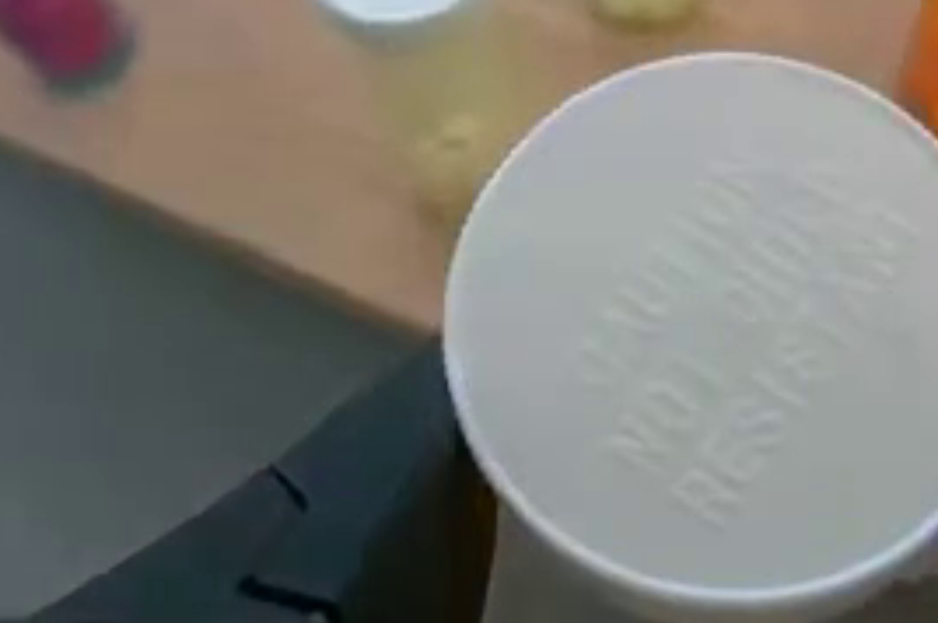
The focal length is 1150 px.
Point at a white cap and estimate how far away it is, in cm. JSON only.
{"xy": [736, 299], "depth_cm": 8.9}
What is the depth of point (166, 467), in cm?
23.3
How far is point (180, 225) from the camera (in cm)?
21.1
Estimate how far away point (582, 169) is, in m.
0.09
